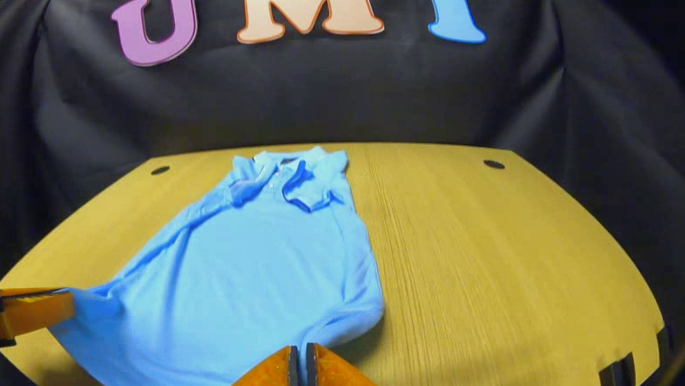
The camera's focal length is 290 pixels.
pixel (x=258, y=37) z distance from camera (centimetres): 57.7
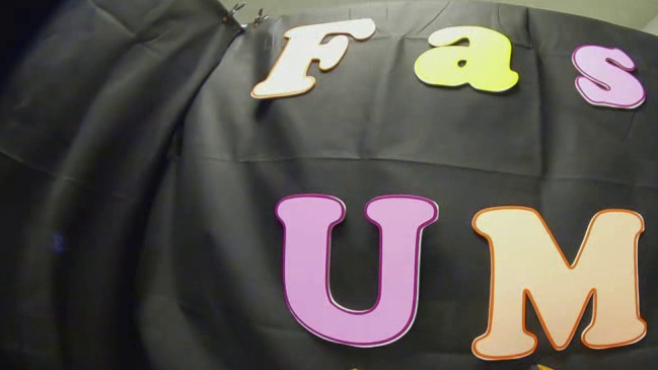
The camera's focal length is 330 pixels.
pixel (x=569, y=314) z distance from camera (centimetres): 37.8
